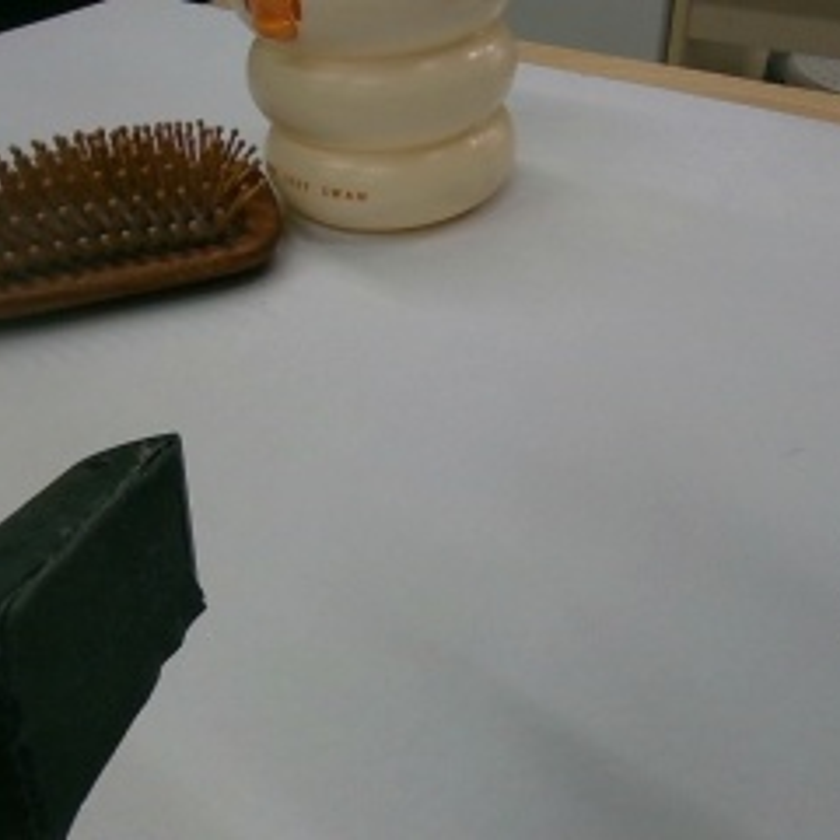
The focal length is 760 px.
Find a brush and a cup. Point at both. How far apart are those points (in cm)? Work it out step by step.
Brush: at (89, 218), depth ≈ 26.9 cm
Cup: at (390, 117), depth ≈ 25.9 cm
Offset in the image plane ≈ 11.2 cm
Depth offset = 26.9 - 25.9 = 1.0 cm
Total distance = √(offset in the image plane² + depth offset²) = √(11.2² + 1.0²) = 11.2 cm
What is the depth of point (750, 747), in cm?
14.4
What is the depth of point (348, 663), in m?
0.162
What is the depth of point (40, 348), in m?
0.253
